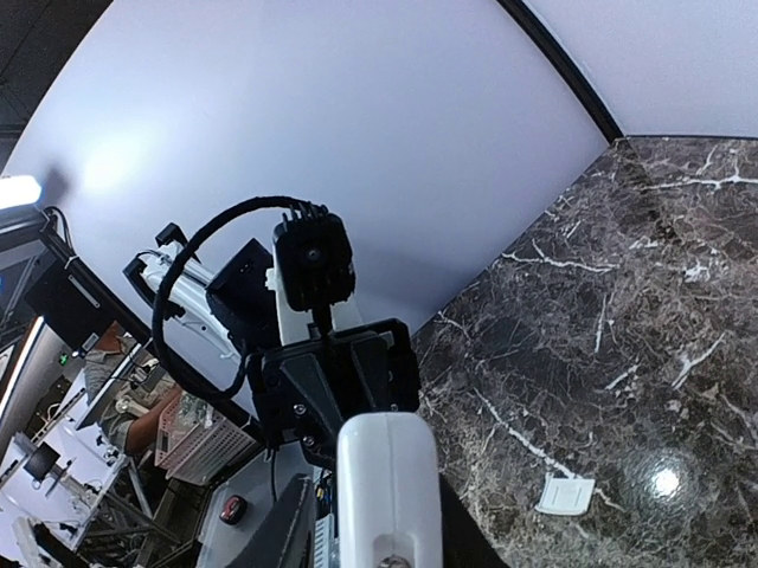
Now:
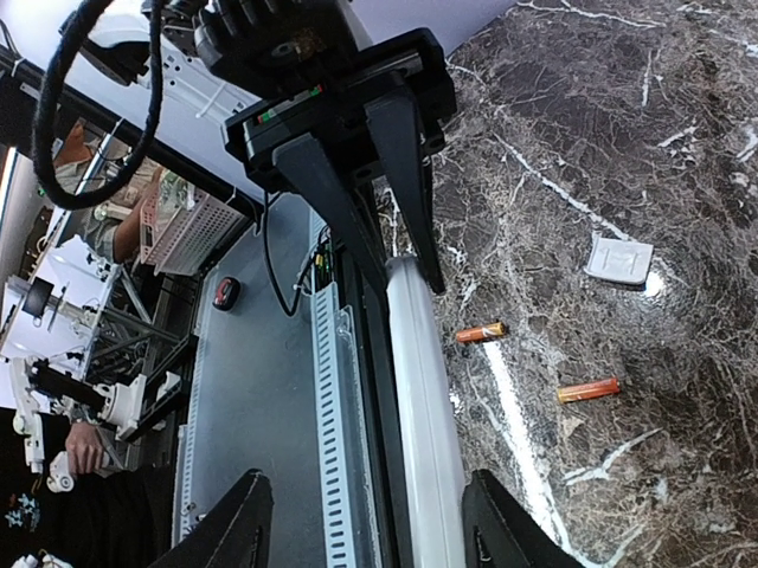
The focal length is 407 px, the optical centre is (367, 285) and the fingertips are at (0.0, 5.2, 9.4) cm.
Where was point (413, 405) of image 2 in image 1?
out of view
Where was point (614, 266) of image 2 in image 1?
[561, 501]
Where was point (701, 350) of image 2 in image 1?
[634, 563]
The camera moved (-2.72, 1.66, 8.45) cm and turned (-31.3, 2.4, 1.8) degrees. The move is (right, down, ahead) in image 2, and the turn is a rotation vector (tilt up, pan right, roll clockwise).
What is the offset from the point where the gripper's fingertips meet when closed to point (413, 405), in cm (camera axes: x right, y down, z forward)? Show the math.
Same point in image 1: out of view, so can't triangulate
Depth ≈ 11.8 cm
Right of the camera = (x - centre x) * depth / focal length = (413 - 367) * 11.8 / 407 = 1.3 cm
Down from the camera = (y - centre y) * depth / focal length = (405 - 285) * 11.8 / 407 = 3.5 cm
From the fingertips = (right, down, depth) - fingertips = (1.3, 3.5, 11.8) - (0.0, 5.2, 9.4) = (1.3, -1.7, 2.4) cm
Between the fingers? no
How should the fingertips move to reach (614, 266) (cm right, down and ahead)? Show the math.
Same point in image 1: (561, 501)
Lens distortion: large, but it mostly cancels out here
Without the rotation = (561, 501) rotated by (31.3, -2.4, -1.8) degrees = (523, 255)
Parallax in x = 523 - 614 = -91 px
Pixels from centre = 523 - 367 = 156 px
Depth = (focal length * move right - pixels from centre * move ahead) / parallax = (407 * (-2.72) - 156 * 8.45) / (-91) = (-1107.04 - 1318.2) / (-91) = -2425.24 / (-91) = 26.7 cm
Right of the camera ≈ 18.5 cm
Down from the camera ≈ -1.4 cm
From the fingertips = (right, down, depth) - fingertips = (18.5, -1.4, 26.7) - (0.0, 5.2, 9.4) = (18.5, -6.6, 17.3) cm
Between the fingers? no
